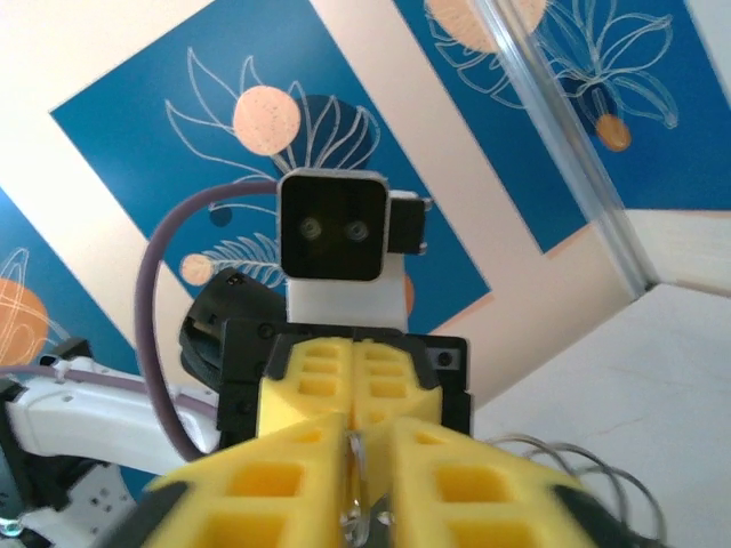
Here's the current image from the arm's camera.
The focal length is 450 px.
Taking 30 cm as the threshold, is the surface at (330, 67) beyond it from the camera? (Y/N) Y
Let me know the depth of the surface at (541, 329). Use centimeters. 78.7 cm
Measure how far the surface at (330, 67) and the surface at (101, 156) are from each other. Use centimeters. 37.1 cm
